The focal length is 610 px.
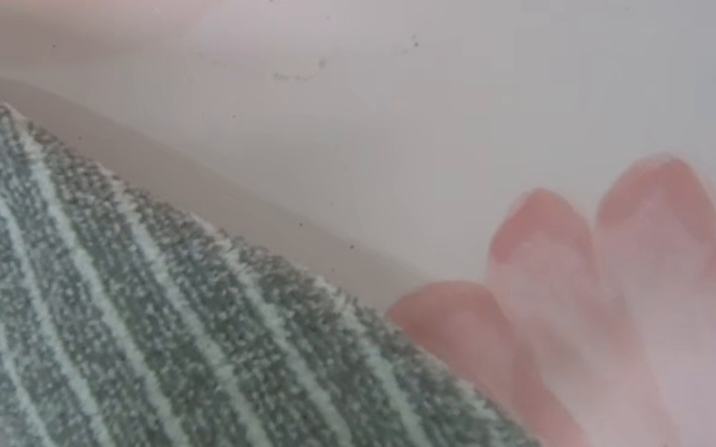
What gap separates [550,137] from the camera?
203mm

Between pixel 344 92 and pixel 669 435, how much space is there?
0.138m

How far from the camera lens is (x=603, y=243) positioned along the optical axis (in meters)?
0.199

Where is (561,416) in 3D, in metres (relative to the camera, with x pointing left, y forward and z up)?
(-0.060, 0.193, -0.055)

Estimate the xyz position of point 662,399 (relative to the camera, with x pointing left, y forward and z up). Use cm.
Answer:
(-8.9, 19.4, -4.9)

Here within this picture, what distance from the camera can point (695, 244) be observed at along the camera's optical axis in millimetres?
200

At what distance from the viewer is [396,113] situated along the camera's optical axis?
202 millimetres

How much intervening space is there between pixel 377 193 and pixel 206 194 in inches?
2.21

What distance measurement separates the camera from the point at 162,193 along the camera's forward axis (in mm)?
197

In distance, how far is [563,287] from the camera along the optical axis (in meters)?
0.197

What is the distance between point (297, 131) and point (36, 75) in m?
0.093

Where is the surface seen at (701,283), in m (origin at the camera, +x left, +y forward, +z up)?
(-0.101, 0.198, -0.017)

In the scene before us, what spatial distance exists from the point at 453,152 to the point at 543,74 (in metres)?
0.036

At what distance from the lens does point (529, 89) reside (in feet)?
0.670

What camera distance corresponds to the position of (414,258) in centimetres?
19.7

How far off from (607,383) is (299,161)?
0.113 meters

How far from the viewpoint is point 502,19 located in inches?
8.14

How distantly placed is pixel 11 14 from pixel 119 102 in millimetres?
51
